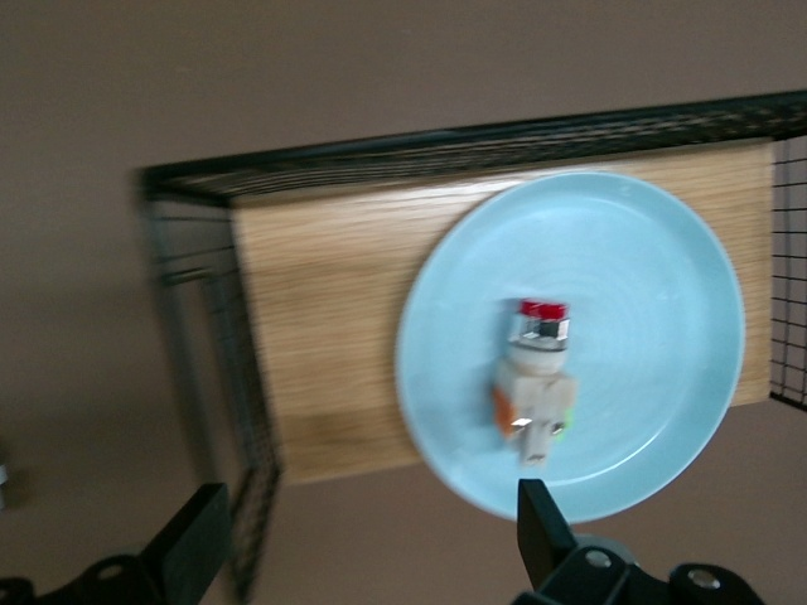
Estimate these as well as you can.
Lining up with the plate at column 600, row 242 — what's the left/right and up/down move for the gripper (meters)? Just the number. Use signs: + is right and down. -> (0.115, -0.088)
From the fingertips, how far forward (along the gripper axis) is the plate (meters)? Just the number. -> 0.107
